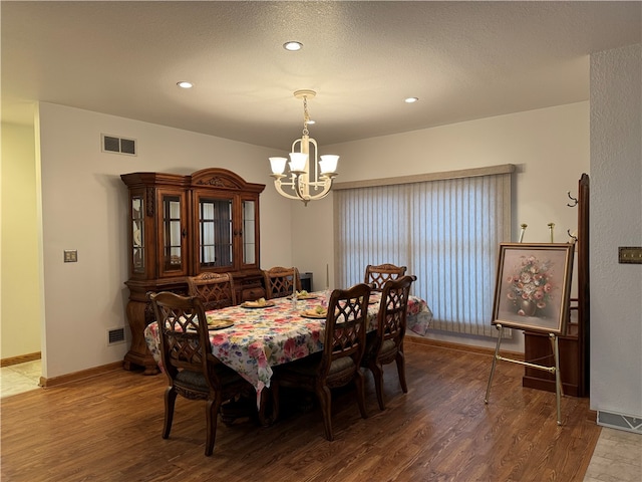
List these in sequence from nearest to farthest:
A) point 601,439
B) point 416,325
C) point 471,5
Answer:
point 471,5, point 601,439, point 416,325

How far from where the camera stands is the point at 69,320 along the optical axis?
4.18 m

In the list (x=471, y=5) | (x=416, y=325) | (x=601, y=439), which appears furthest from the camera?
(x=416, y=325)

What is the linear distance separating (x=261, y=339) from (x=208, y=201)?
2.66 metres

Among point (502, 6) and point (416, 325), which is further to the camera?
point (416, 325)

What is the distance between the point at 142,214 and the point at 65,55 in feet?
5.78

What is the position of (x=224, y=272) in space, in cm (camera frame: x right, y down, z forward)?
(-109, 36, 504)

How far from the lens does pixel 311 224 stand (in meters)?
6.33

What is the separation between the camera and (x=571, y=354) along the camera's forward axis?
140 inches

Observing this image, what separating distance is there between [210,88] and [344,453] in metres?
2.88

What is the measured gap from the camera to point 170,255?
451cm

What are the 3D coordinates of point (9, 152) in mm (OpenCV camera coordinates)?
(-3325, -948, 4766)

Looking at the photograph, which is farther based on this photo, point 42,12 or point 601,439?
point 601,439

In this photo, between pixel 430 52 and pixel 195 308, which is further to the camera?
pixel 430 52

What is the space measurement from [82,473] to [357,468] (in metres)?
1.55

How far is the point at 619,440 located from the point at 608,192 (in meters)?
1.58

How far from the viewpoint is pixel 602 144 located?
3.02m

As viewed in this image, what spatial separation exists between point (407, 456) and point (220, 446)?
1.15 meters

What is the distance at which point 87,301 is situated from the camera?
4309mm

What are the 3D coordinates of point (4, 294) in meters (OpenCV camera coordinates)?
(-3.36, 0.57, 4.75)

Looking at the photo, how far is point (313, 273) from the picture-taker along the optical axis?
20.7 feet

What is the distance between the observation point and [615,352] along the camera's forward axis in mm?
2996

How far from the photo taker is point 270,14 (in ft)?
7.89
